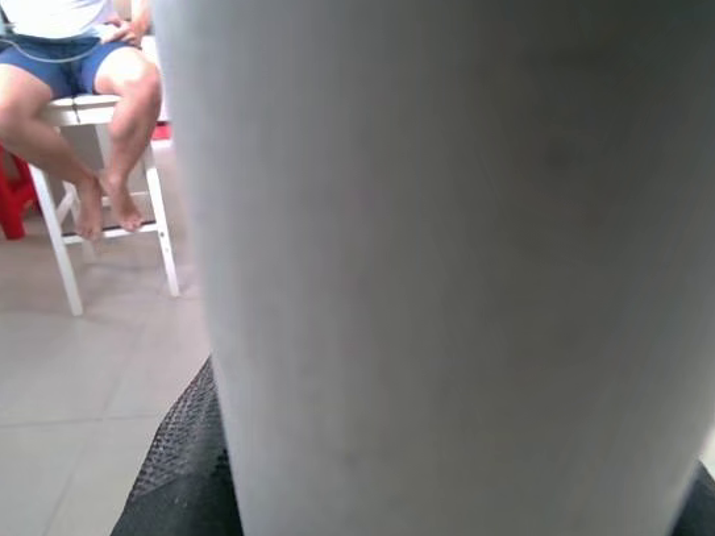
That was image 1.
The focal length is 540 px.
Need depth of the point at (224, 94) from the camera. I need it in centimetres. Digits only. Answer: 4.8
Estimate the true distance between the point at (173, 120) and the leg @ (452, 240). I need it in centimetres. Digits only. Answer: 3.2
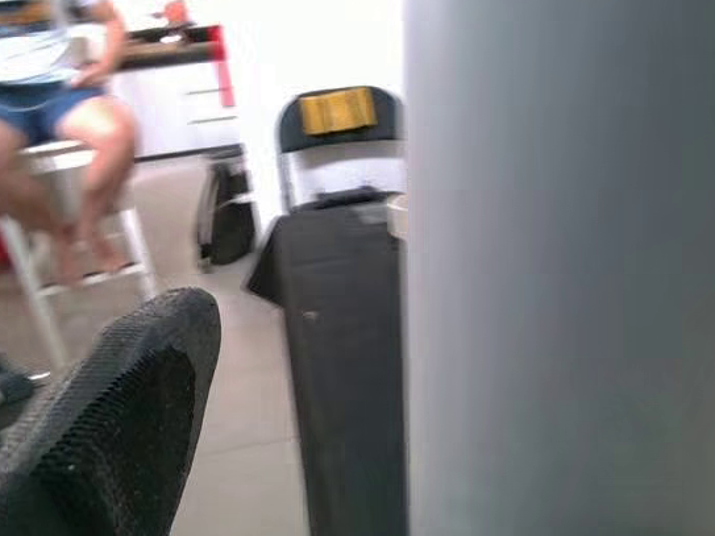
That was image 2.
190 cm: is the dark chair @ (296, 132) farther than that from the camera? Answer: No.
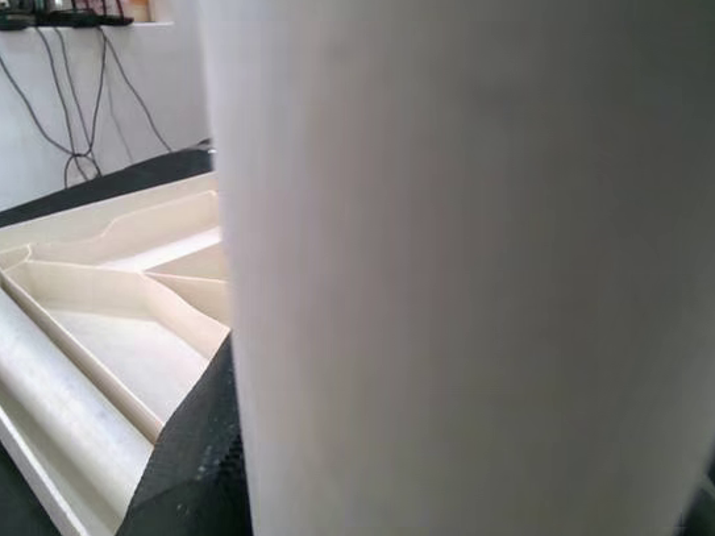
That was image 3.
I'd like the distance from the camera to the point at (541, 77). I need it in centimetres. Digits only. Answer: 4.5
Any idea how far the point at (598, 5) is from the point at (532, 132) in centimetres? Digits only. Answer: 1.1
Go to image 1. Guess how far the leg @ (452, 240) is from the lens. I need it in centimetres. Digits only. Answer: 4.9
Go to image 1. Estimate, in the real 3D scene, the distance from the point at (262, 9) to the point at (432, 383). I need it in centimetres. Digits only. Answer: 3.9
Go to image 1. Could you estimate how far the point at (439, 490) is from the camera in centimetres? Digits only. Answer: 6.2
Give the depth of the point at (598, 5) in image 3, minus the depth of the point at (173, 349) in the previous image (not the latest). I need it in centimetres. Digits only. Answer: -3.4
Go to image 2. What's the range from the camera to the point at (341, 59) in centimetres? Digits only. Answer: 87.9
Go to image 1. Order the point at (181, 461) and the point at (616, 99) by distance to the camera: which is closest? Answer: point at (616, 99)
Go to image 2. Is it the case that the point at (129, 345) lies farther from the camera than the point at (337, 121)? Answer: No.
